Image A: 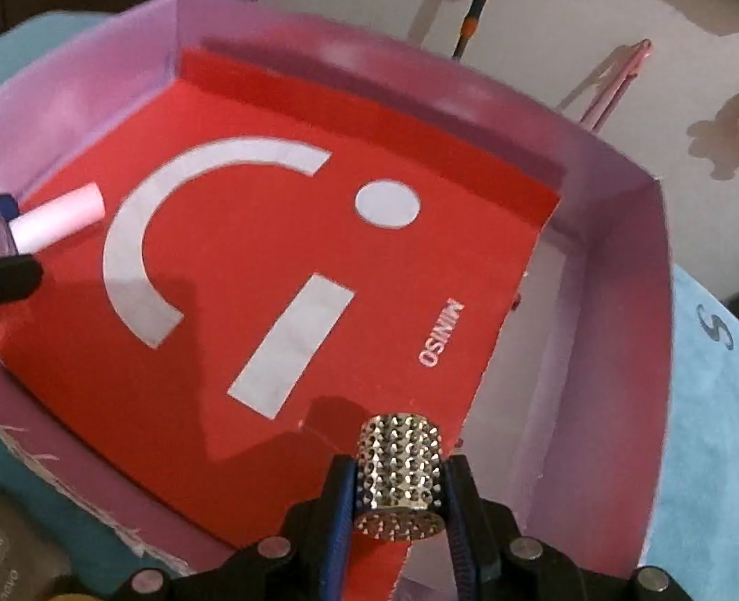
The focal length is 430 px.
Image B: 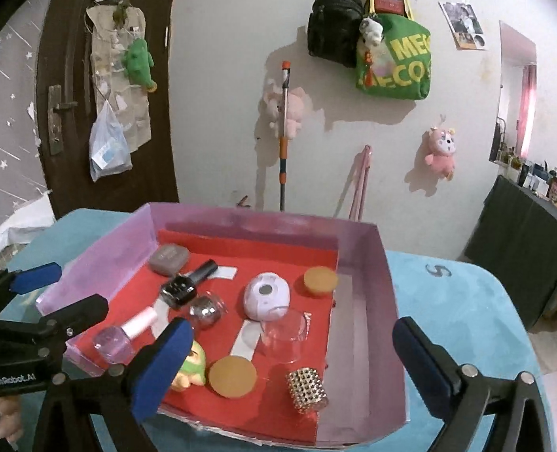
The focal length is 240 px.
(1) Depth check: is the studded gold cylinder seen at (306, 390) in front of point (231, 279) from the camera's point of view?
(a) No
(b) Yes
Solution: (b) Yes
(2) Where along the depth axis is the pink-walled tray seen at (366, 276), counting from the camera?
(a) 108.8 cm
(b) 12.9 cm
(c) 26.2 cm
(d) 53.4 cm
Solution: (c) 26.2 cm
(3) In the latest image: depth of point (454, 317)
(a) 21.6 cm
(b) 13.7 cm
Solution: (a) 21.6 cm
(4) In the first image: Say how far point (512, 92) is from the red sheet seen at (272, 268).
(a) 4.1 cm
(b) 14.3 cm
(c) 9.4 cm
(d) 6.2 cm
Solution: (b) 14.3 cm
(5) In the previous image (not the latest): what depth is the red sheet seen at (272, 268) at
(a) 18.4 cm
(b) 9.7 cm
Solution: (a) 18.4 cm
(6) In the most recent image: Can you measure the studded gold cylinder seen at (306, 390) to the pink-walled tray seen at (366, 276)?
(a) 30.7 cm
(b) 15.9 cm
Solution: (b) 15.9 cm
